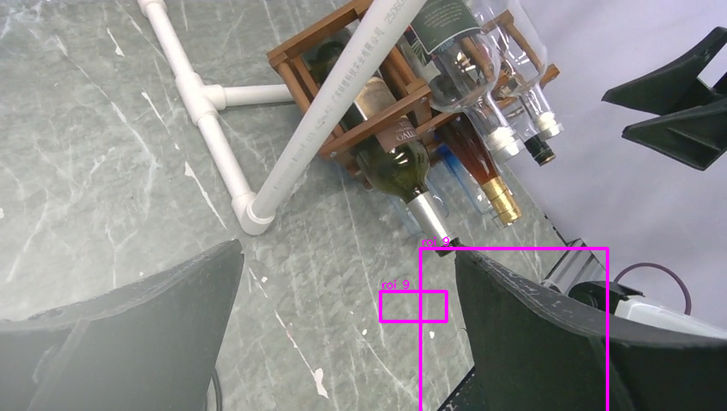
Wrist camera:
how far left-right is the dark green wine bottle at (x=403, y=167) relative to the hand 1.9 inches to the right to line up with the dark green wine bottle at (x=403, y=167).
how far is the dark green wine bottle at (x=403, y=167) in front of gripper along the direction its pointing Approx. 7.9 inches.
